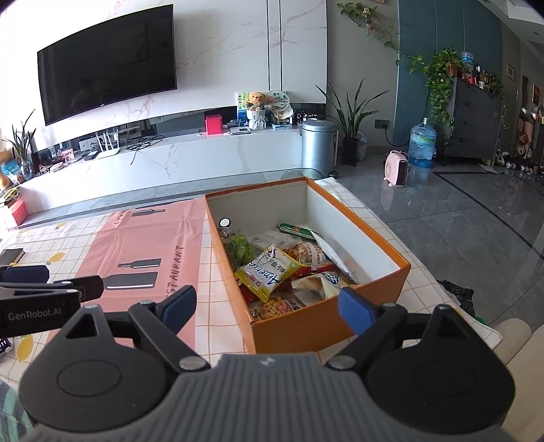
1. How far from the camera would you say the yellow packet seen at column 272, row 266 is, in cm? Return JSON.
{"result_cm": 38.8}
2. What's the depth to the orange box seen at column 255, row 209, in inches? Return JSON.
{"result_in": 19.9}
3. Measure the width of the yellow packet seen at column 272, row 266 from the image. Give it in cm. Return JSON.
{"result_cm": 7.8}
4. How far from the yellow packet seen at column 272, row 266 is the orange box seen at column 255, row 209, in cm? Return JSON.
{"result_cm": 15.4}
